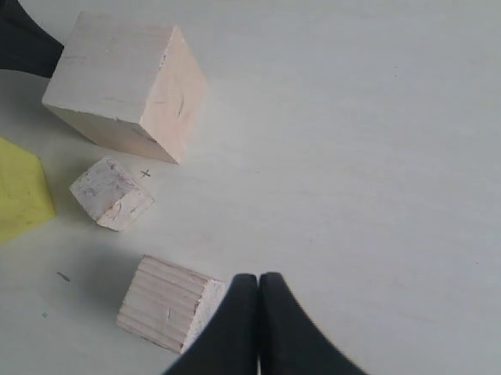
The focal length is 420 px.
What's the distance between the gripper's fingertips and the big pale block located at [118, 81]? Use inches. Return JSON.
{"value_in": 8.8}
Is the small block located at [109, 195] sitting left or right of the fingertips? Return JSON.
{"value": "left"}
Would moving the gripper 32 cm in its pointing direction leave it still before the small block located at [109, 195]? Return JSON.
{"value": false}
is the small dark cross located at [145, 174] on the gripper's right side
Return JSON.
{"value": false}
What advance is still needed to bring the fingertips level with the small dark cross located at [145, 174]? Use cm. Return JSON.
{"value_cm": 24.1}
